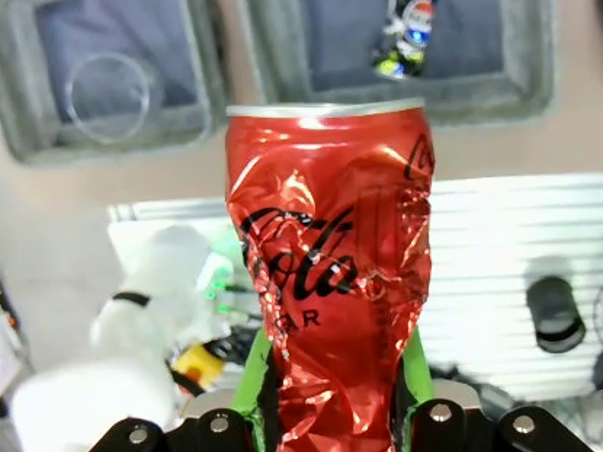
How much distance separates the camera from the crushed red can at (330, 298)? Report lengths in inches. 4.7 inches
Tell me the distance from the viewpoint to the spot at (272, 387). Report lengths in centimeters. 12.5 centimeters
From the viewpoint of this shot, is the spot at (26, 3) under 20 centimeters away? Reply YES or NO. NO
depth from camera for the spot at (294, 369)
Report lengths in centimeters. 12.4 centimeters
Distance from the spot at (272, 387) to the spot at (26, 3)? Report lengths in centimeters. 64.0 centimeters
